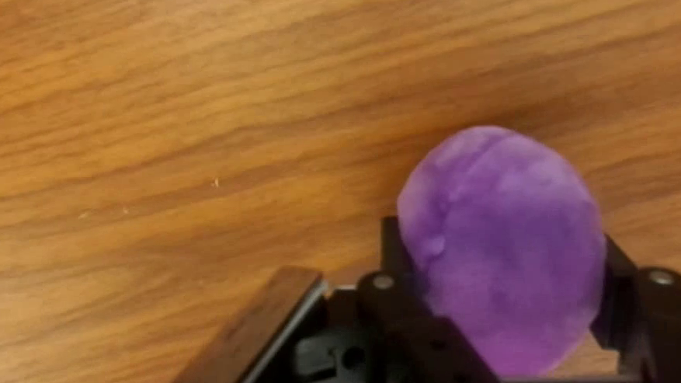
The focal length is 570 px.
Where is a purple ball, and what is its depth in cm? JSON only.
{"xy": [499, 216], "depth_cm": 14.0}
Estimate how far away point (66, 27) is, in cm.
18.7
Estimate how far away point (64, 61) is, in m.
0.191
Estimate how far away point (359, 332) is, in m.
0.117
